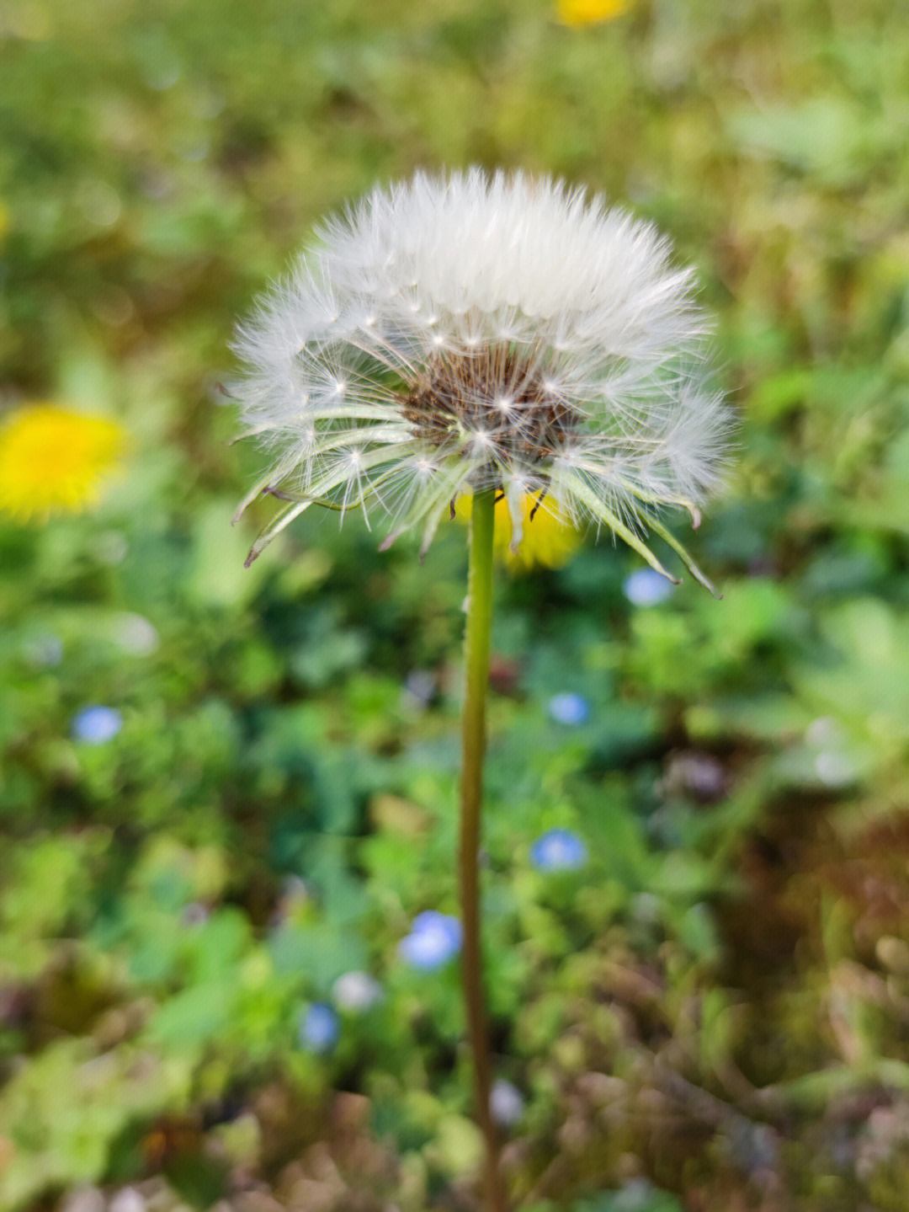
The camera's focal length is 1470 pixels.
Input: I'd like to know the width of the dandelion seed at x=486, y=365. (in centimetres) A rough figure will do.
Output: roughly 4 centimetres
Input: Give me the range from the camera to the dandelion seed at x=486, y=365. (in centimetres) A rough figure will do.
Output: roughly 13 centimetres
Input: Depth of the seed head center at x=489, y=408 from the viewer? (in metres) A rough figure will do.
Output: roughly 0.13 metres
